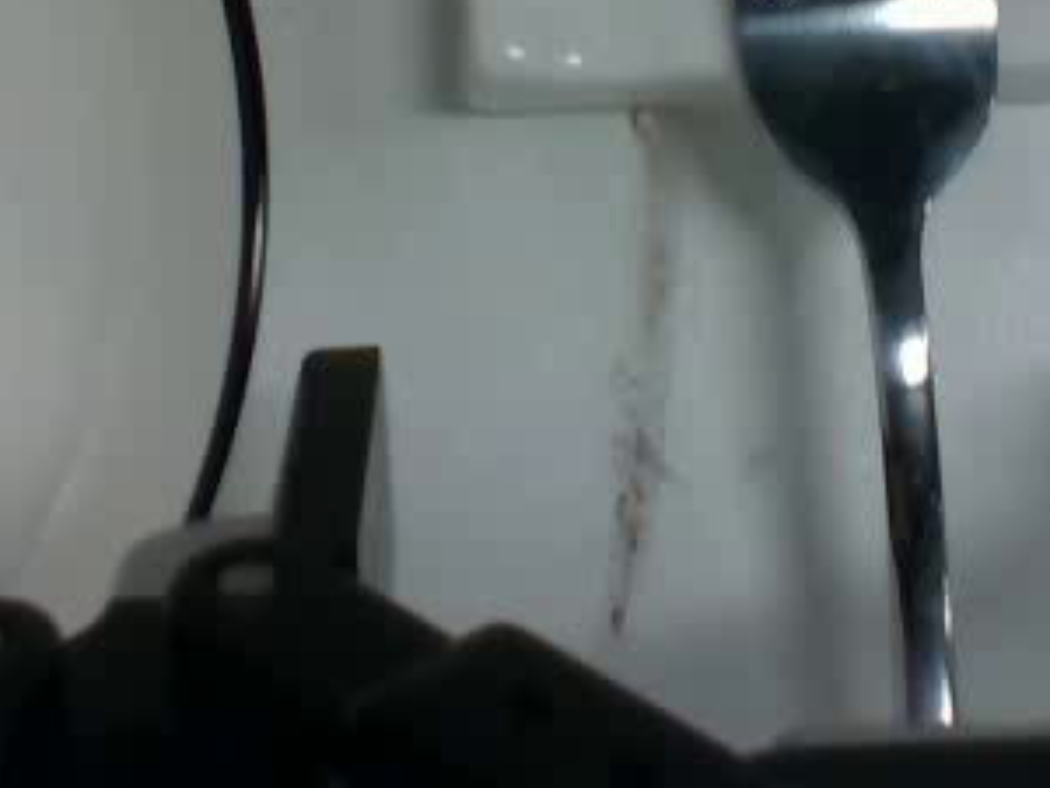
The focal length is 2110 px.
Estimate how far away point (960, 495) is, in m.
0.238
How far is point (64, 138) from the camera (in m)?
0.236
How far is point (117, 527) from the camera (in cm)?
22.9
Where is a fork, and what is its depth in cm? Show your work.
Pixel: (866, 68)
Endpoints: (764, 120), (988, 110)
Apparent size = √((988 − 764)² + (120 − 110)²) = 224 px
Real size ≈ 2.3 cm
Depth = focal length × real size / apparent size = 2110 × 2.3 / 224 = 21.7 cm
